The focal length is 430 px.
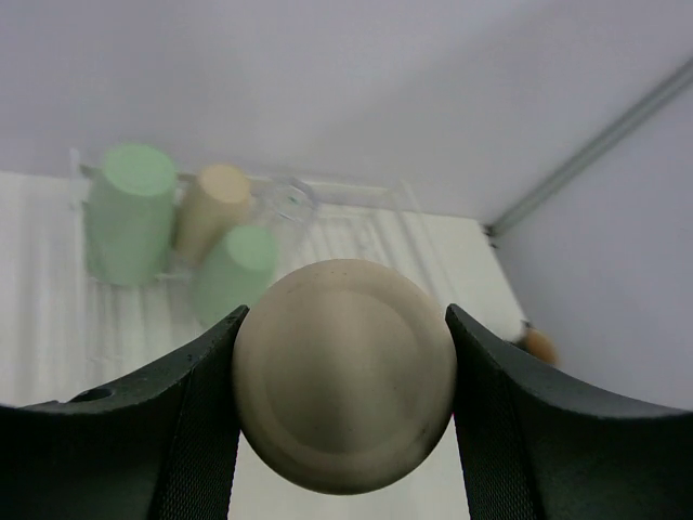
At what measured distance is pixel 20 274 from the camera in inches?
16.85

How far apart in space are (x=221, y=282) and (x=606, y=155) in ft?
2.31

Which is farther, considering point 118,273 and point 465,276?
point 465,276

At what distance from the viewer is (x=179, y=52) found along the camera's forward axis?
0.42m

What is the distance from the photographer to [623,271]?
0.72 m

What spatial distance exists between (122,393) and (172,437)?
12 millimetres

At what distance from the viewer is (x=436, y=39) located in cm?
48.5

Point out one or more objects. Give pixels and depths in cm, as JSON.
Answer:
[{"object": "beige cup", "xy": [344, 400], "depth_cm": 10.2}]

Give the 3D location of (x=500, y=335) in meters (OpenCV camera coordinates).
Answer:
(0.259, 0.128, 0.740)

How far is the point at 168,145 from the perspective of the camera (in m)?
0.51

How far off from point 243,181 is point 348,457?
1.244 feet

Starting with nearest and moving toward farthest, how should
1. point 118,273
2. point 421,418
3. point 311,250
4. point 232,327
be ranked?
point 421,418
point 232,327
point 118,273
point 311,250

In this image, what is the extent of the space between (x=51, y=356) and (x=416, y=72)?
0.50 m

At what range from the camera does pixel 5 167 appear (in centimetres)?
47.3

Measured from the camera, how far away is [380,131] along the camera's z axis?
1.945ft

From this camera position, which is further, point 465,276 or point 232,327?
point 465,276

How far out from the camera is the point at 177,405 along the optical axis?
8.1 centimetres

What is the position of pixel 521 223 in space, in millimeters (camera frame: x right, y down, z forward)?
(355, -81, 890)
